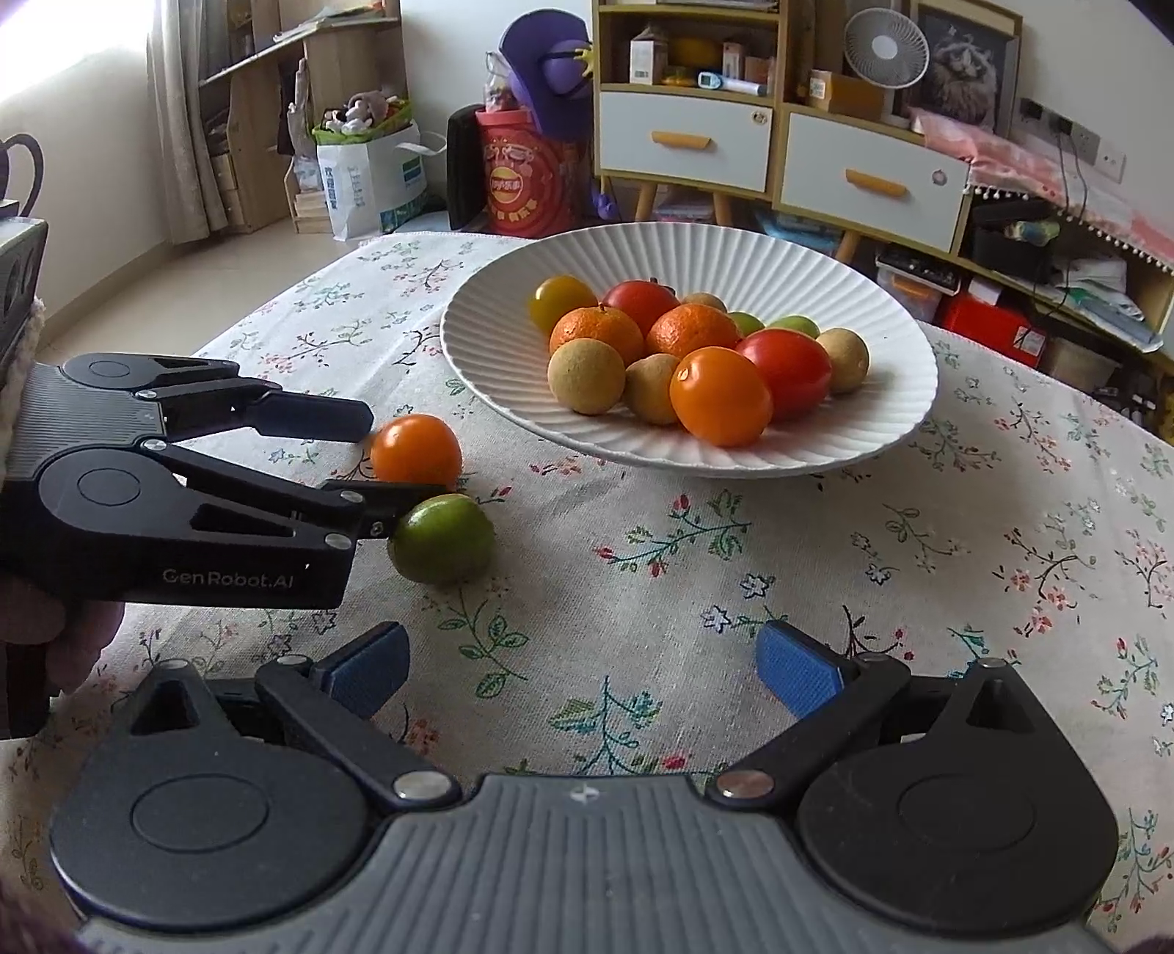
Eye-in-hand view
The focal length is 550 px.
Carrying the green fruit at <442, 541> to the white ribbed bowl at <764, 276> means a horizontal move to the right in the frame.
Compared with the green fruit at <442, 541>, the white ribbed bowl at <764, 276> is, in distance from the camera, farther.
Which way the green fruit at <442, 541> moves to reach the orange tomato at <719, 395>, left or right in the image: right.
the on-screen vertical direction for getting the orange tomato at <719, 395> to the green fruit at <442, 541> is down
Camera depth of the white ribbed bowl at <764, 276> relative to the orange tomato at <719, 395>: farther.
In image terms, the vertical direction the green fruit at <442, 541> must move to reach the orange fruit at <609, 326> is up.
